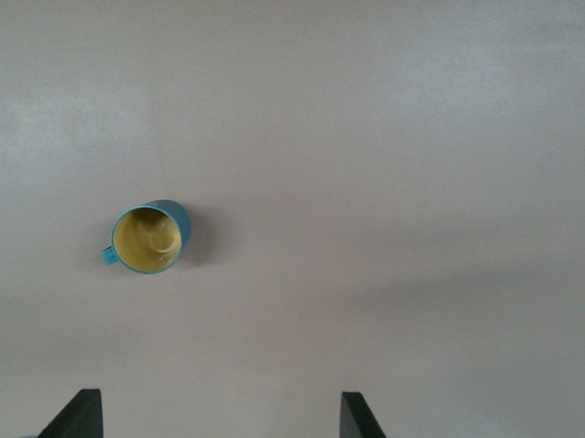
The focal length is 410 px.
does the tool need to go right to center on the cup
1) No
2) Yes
1)
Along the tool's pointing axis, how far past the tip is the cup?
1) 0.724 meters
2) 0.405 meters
2)
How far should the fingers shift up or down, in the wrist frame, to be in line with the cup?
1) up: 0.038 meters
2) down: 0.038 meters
1)
